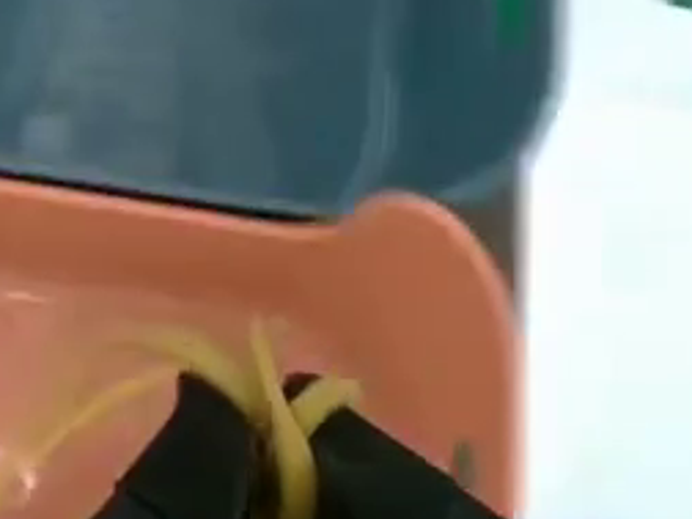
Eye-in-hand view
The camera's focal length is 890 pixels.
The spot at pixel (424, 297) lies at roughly 199 millimeters from the camera.
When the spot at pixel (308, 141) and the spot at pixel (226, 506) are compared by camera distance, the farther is the spot at pixel (308, 141).
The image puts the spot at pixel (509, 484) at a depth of 183 millimeters.
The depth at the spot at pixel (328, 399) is 96 millimeters.
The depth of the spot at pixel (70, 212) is 203 millimeters.
